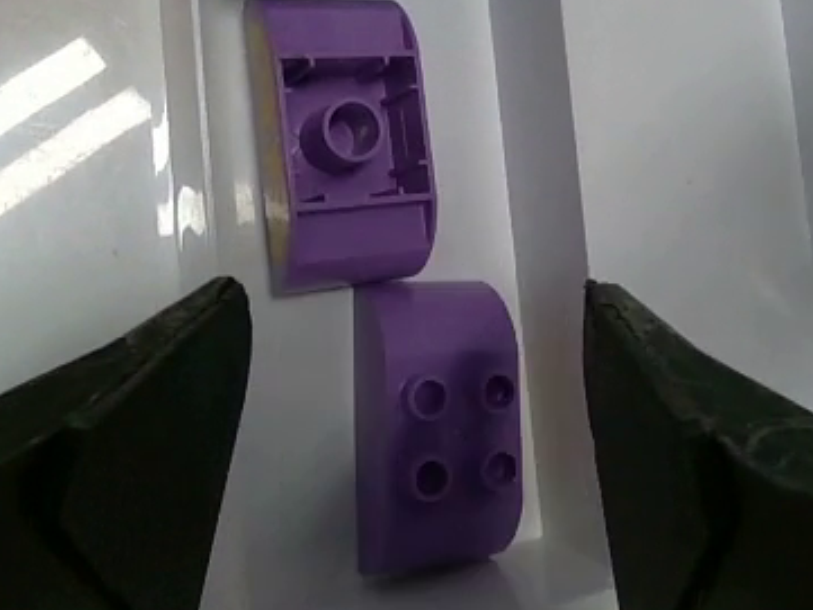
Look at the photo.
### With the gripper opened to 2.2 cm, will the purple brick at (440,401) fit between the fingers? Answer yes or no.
No.

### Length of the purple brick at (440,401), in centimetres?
6.0 cm.

